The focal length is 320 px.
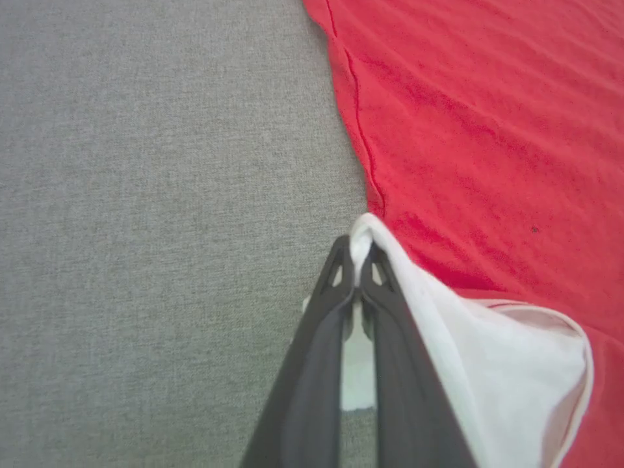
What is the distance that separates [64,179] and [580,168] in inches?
10.90

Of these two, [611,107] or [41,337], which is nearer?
[41,337]

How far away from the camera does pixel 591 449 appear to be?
0.398 feet

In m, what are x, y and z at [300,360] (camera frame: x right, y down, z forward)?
(-0.002, 0.025, 0.064)

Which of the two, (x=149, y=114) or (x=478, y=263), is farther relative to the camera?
(x=149, y=114)

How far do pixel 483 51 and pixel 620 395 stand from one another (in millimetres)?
203

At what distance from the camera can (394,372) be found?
64mm

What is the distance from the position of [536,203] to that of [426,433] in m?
0.149

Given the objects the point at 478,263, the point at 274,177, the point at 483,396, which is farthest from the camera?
the point at 274,177

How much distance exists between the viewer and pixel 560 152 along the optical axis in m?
0.162

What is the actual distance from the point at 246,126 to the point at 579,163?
0.615ft

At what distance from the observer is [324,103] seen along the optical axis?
0.176m

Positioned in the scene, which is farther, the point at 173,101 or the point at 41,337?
the point at 173,101

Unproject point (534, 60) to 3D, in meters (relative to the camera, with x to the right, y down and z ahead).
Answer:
(0.145, -0.114, 0.186)

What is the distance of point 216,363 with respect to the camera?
14.2 cm

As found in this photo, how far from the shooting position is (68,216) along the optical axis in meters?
0.164

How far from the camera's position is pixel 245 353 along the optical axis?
14.3 centimetres

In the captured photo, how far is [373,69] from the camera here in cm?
18.2

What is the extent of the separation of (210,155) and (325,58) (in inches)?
3.59

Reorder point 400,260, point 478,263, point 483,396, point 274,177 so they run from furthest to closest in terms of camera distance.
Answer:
point 274,177 → point 478,263 → point 483,396 → point 400,260

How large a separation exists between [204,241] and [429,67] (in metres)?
0.164

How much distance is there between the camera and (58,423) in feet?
0.457

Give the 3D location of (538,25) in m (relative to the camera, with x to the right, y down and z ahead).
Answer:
(0.159, -0.148, 0.198)
